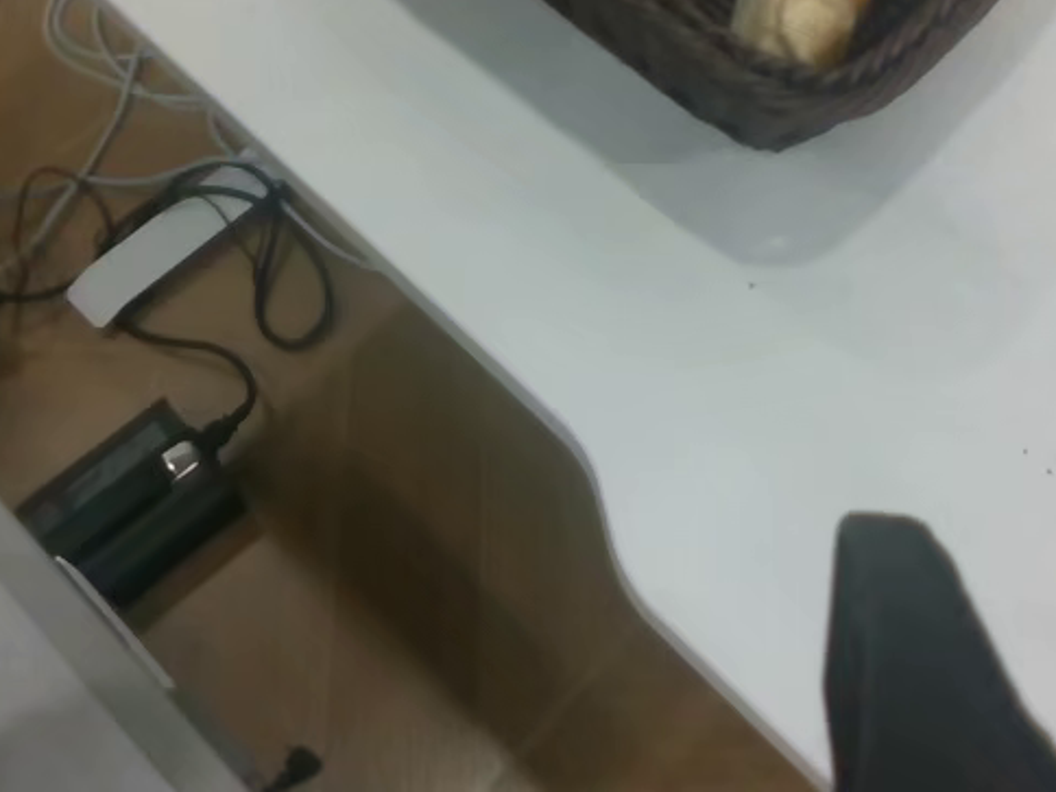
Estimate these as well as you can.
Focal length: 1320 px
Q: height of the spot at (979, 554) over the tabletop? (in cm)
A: Its height is 0.0 cm.
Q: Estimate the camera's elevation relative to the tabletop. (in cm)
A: It's 41.9 cm up.
